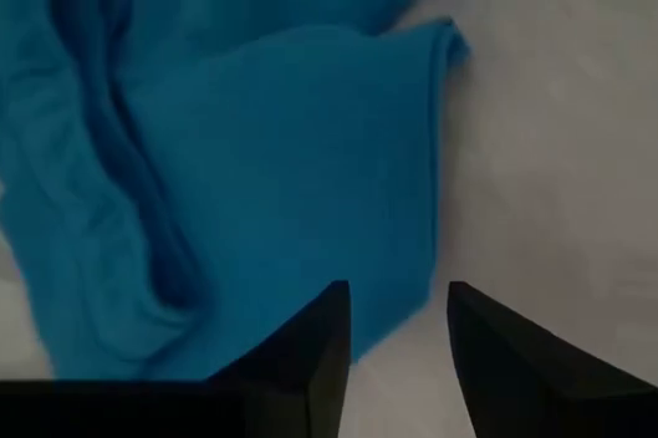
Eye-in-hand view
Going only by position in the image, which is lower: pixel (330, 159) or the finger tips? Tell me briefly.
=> In the image, the finger tips appear lower than pixel (330, 159).
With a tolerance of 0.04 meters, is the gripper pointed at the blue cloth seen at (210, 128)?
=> No.
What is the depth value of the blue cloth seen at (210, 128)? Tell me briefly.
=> Looks like 0.166 meters.
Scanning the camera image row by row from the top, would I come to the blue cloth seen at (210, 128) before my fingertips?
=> Yes.
